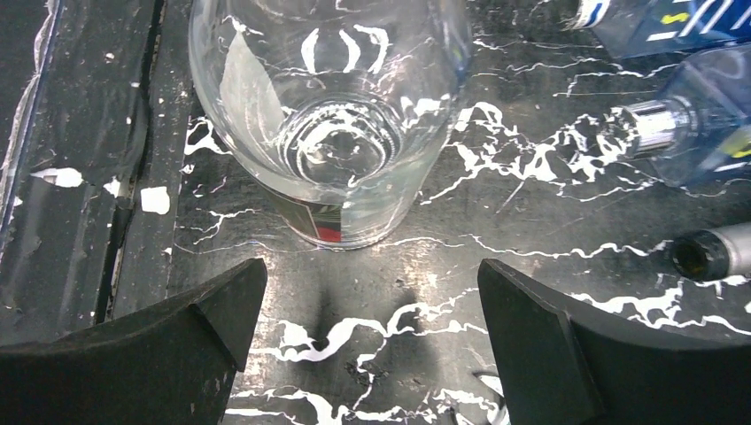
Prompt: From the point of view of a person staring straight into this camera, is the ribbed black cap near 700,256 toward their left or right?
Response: Left

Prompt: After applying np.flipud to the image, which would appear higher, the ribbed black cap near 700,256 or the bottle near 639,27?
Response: The ribbed black cap

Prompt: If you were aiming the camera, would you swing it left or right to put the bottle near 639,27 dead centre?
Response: Right

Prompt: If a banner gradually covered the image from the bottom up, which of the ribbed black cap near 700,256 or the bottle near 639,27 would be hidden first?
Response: The ribbed black cap

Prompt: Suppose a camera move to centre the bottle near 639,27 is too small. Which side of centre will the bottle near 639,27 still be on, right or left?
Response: Right

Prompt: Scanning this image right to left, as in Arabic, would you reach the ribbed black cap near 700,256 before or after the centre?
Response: Before

